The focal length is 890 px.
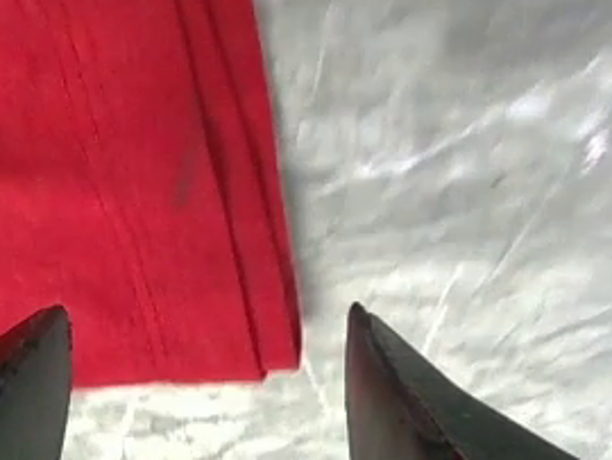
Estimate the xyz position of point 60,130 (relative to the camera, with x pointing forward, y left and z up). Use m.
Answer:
(0.183, 0.052, 0.021)

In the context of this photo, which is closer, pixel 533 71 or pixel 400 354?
pixel 400 354

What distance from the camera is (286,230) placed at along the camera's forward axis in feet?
0.67

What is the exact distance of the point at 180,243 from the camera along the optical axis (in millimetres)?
204

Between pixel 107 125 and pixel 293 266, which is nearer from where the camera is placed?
pixel 107 125

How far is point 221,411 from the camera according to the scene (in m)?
0.24

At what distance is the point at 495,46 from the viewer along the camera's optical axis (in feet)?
0.59

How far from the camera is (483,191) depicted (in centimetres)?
20.3

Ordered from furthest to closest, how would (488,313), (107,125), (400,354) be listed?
(488,313) → (107,125) → (400,354)

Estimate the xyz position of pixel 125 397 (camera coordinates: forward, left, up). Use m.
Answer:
(0.239, 0.049, -0.045)

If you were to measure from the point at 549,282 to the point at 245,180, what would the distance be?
0.08m

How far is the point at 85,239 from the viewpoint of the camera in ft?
0.66

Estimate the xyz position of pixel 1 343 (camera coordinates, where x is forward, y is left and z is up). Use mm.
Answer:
(126, 44, -16)

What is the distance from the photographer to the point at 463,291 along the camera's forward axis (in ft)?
0.73

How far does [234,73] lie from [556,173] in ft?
0.25

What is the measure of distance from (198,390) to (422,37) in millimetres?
115

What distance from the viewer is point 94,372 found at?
8.95 inches

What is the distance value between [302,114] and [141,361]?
0.269ft

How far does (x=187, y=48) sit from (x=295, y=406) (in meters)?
0.11

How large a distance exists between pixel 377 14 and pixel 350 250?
0.06m

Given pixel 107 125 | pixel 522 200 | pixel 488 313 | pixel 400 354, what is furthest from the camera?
pixel 488 313

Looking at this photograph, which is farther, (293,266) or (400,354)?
(293,266)

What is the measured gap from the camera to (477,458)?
0.283 ft
